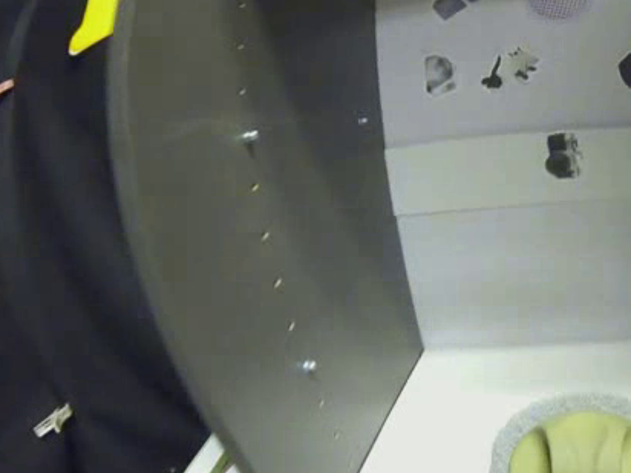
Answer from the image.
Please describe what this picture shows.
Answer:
The picture shows a dark grey panel with a row of small holes and shiny pins, with black fabric to its left and a pale surface bearing several dark and grey patches to its right.
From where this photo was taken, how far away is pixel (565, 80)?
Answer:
38.2 cm
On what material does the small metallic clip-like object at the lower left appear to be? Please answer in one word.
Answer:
Fabric
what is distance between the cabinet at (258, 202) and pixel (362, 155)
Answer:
15.6 cm
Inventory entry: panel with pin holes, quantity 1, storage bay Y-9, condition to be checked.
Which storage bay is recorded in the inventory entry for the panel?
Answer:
Storage bay Y-9
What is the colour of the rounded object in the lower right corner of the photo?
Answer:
The rounded object is yellowish green.
